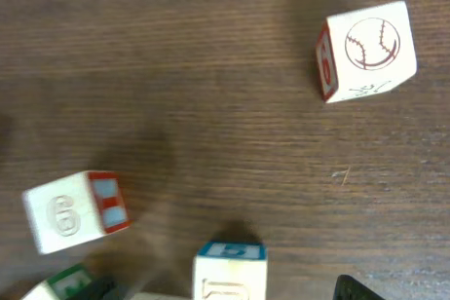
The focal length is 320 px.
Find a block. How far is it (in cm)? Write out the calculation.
Pixel: (365, 44)
Edges: (317, 61), (412, 42)
Apparent size = sqrt((412 - 317)**2 + (61 - 42)**2) = 97 px
Physical size ~ 3.9 cm
Depth = focal length * physical size / apparent size = 320 * 3.9 / 97 = 12.9 cm
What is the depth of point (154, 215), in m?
0.166
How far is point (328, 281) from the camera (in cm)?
15.6
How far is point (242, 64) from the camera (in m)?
0.162
